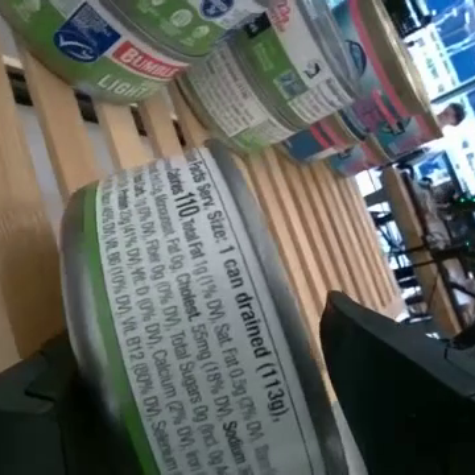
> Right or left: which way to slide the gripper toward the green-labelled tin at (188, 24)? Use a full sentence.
In this image, the green-labelled tin at (188, 24) sits on the gripper's left.
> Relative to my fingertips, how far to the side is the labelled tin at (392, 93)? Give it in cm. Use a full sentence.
Centering the tool tip on the labelled tin at (392, 93) calls for a sideways translation of 10.6 centimeters to the right.
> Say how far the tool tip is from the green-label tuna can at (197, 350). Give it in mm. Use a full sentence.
Right now, the green-label tuna can at (197, 350) is 43 millimeters from the gripper tips.
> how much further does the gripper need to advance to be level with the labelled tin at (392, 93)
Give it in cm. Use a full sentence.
The axial distance from the jaws to the labelled tin at (392, 93) is 16.1 centimeters.
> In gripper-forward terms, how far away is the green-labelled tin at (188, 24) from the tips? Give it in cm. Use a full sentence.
In the pointing direction, the distance still to close between the jaws and the green-labelled tin at (188, 24) is 4.3 centimeters.
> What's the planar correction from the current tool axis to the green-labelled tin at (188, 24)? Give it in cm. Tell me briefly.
You'd move 1.0 centimeters to the left and 7.3 centimeters up.
